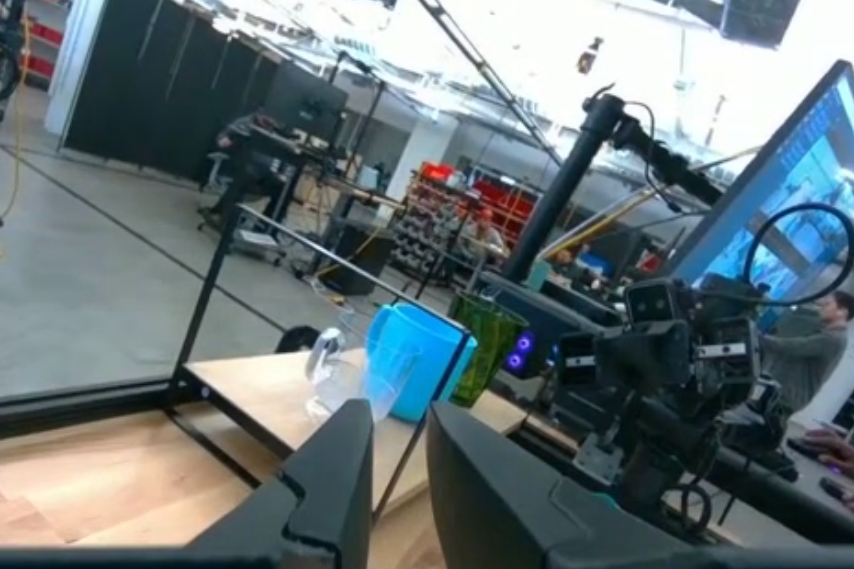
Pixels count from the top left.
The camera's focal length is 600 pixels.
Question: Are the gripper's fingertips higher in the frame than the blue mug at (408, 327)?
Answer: no

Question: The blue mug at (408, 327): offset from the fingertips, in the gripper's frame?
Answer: right 45 mm / down 137 mm / forward 418 mm

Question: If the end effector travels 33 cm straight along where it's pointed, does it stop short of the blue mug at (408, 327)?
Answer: yes

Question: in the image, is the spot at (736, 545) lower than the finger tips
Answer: yes

